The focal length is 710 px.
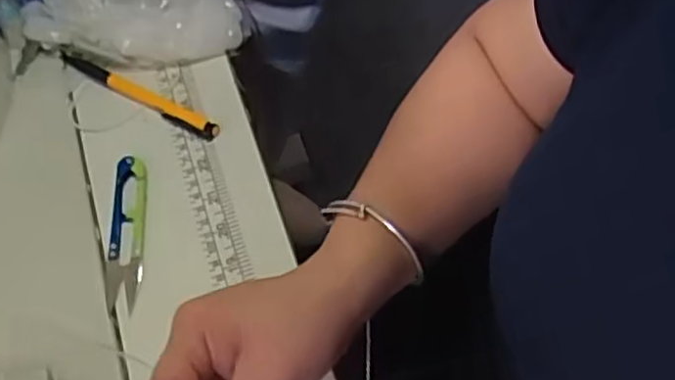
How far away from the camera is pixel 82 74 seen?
0.517 metres

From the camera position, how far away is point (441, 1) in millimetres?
1476

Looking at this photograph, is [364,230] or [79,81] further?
[79,81]

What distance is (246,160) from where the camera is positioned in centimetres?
52.5

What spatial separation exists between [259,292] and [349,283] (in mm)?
43

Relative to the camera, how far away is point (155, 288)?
17.08 inches

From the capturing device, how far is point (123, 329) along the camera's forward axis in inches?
16.86

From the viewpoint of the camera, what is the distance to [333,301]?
32.9 cm

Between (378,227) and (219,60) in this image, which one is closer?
(378,227)

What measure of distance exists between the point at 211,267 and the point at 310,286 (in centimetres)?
12.2

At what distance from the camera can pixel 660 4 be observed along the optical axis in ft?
0.850

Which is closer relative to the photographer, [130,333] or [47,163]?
[130,333]

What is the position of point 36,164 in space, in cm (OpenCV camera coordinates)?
(-20.7, -1.8, 49.5)

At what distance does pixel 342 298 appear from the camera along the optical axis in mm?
330

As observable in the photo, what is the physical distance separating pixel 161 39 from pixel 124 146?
7.9cm

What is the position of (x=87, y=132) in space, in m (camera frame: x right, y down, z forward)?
(-0.173, -0.040, 0.497)

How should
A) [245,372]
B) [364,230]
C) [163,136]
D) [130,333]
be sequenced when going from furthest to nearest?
[163,136] > [130,333] > [364,230] > [245,372]

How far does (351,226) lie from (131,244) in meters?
0.165

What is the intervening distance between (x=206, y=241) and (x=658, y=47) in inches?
11.32

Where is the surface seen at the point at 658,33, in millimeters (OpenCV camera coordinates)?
(118, -57, 259)

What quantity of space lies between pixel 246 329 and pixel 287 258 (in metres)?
0.226

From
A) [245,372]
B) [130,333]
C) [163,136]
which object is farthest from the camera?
[163,136]

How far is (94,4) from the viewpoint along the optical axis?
0.492m
